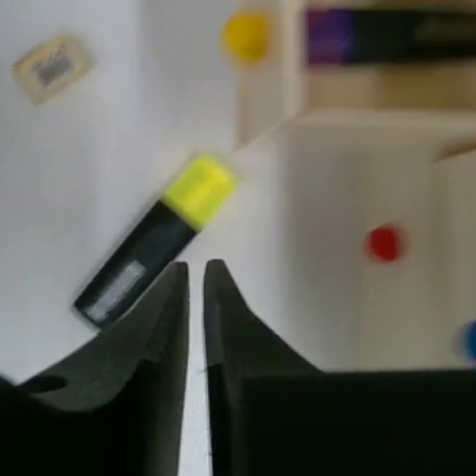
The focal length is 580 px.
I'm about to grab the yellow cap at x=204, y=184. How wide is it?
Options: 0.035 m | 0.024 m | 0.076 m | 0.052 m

0.035 m

